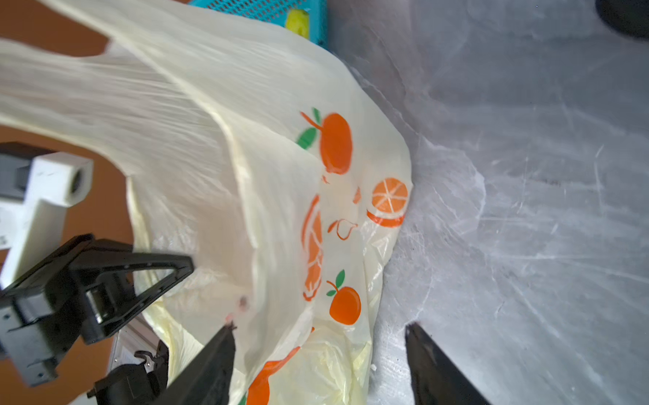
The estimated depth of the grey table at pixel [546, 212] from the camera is 27.2 cm.
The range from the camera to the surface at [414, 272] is 32.7 cm.
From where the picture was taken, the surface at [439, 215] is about 32.2 cm away.
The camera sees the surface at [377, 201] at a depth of 28.9 cm.
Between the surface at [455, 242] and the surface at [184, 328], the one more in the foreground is the surface at [184, 328].
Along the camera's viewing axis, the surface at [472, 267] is 29.8 cm out.
